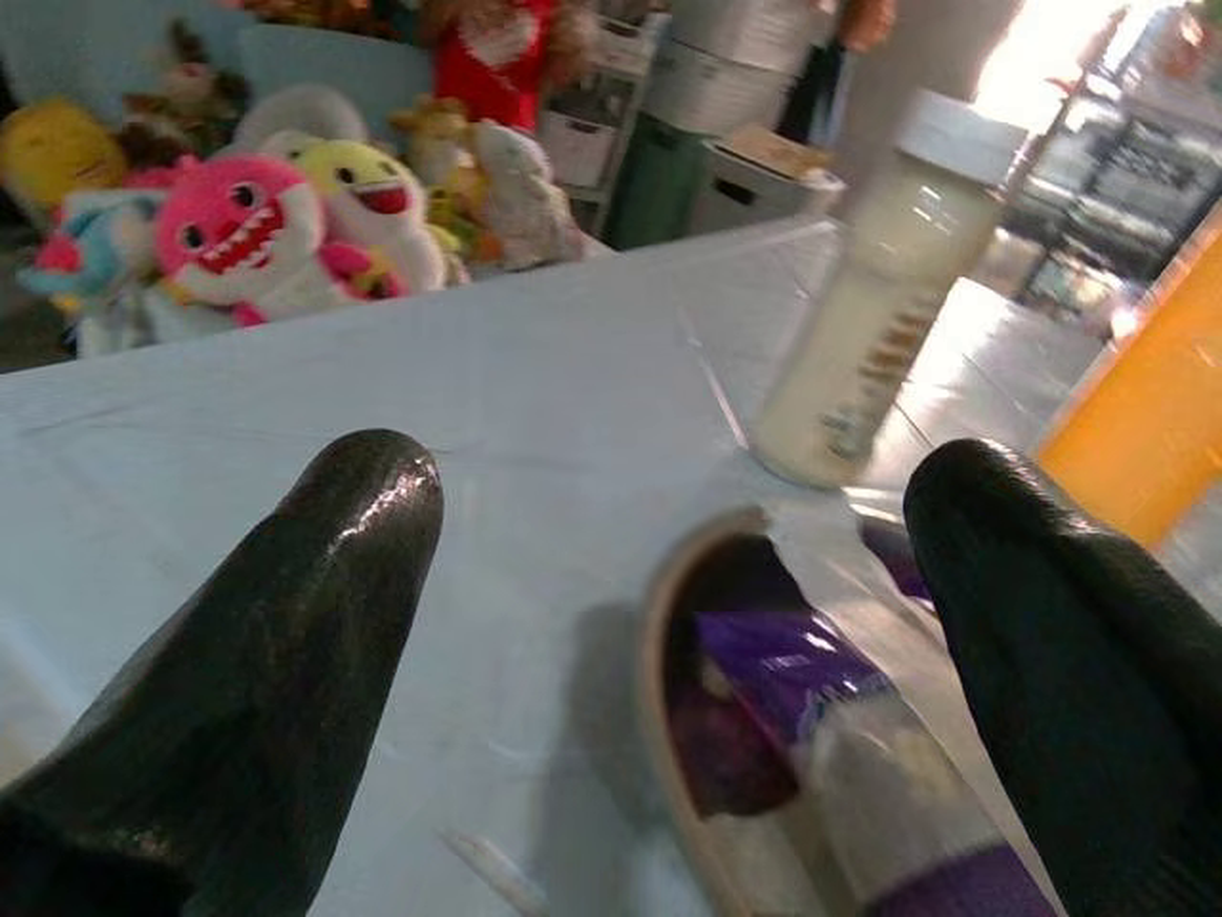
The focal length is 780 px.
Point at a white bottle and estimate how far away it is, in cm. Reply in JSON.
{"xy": [923, 224], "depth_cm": 23.8}
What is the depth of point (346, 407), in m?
0.24
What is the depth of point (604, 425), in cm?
28.0
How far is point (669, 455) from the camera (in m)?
0.28
